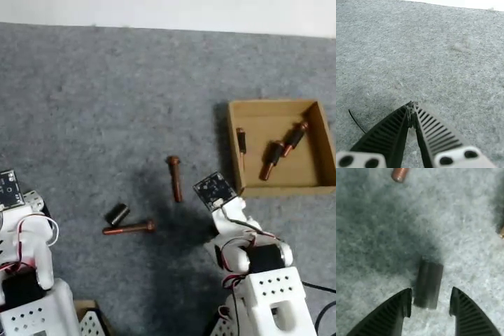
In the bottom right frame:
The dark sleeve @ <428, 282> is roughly 1.8 centimetres across.
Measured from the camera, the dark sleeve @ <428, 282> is 13.0 centimetres away.
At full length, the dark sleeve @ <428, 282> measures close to 3.3 centimetres.
